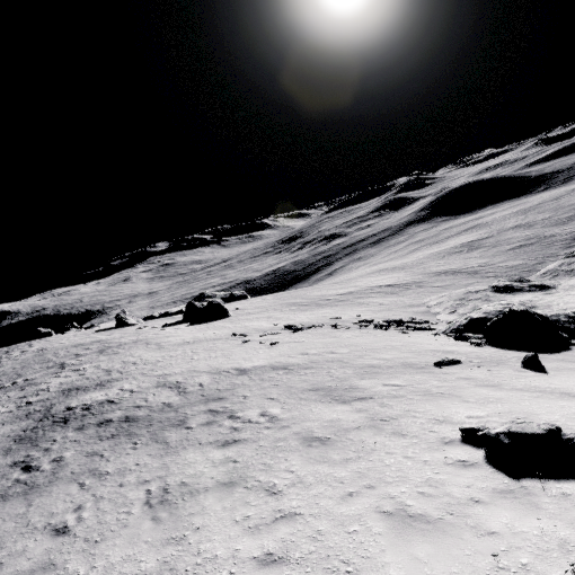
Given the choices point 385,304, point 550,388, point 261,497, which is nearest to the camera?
point 261,497

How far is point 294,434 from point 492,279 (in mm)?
42938

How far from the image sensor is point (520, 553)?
16.3 feet

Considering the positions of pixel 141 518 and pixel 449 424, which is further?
pixel 449 424

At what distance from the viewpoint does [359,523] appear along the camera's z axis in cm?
630

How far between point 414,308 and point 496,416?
1119 inches

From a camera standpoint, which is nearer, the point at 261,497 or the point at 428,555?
the point at 428,555

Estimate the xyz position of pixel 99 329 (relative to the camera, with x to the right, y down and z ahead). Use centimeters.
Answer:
(-2722, 617, 5111)

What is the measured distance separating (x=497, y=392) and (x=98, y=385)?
2011 cm

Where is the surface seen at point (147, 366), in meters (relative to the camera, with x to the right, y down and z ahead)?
(-8.87, 5.02, 22.48)

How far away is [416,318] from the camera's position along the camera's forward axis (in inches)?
1210

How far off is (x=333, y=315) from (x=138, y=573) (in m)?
31.6

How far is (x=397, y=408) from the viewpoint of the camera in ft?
35.7

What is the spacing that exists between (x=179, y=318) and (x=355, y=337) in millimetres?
34146

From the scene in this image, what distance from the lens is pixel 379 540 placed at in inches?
228

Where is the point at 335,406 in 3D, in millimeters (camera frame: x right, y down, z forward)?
(1539, 3908, 12077)

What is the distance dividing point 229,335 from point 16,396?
14910 mm

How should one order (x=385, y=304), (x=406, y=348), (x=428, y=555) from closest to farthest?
(x=428, y=555) → (x=406, y=348) → (x=385, y=304)

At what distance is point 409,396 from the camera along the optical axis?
11.7m

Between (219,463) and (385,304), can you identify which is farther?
(385,304)

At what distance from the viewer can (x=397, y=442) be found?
903cm

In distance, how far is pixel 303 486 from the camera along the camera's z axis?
7.99 metres

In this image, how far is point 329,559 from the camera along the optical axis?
221 inches
